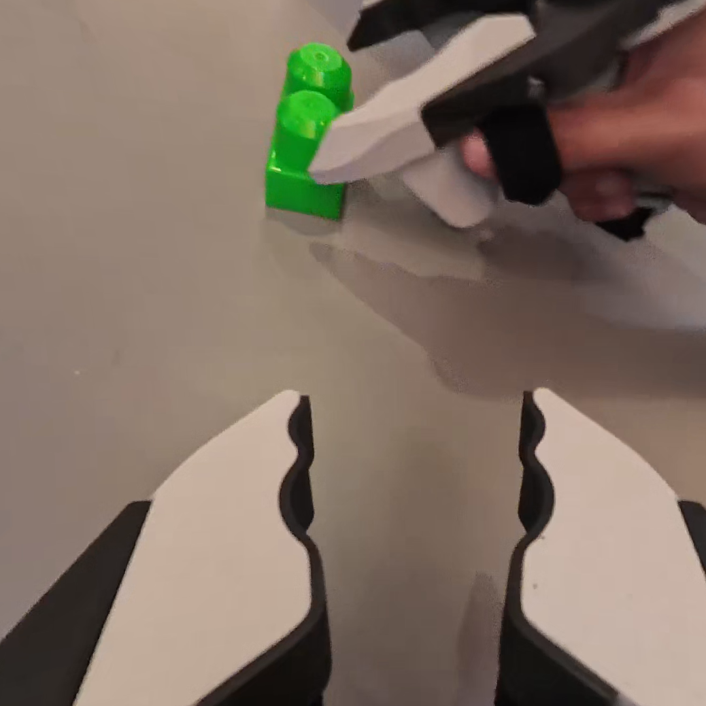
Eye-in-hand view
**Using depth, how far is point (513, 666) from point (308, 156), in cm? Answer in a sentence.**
Point (513, 666) and point (308, 156) sit about 21.0cm from each other.

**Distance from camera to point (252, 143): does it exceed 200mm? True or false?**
true

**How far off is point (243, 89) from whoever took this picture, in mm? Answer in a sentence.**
The camera sees point (243, 89) at a depth of 296mm.

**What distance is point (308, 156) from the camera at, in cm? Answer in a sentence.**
The estimated depth of point (308, 156) from the camera is 23.6cm.

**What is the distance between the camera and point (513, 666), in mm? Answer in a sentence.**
From the lens, point (513, 666) is about 67mm away.

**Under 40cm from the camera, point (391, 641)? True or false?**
true

